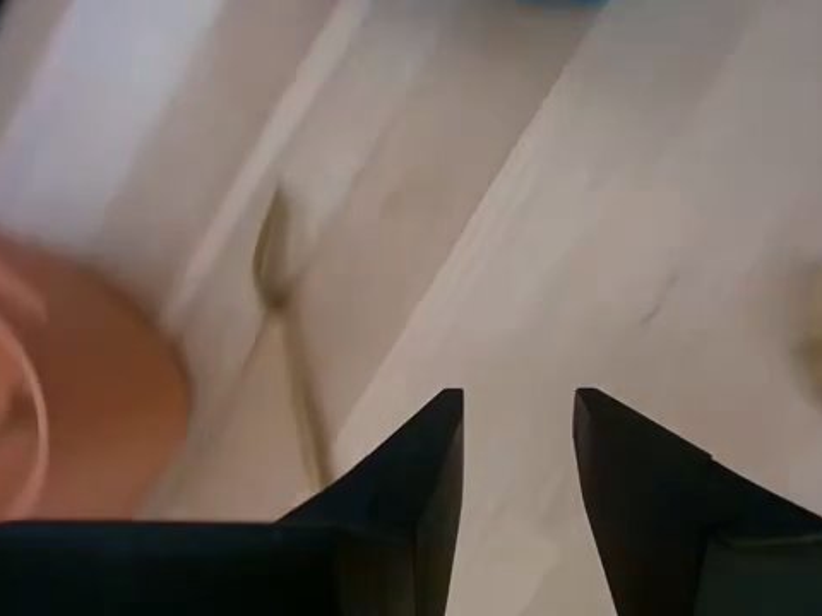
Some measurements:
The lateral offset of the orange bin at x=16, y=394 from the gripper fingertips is twenty-one centimetres left.
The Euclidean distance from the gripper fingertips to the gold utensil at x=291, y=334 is fourteen centimetres.
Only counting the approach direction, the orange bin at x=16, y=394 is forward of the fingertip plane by twelve centimetres.
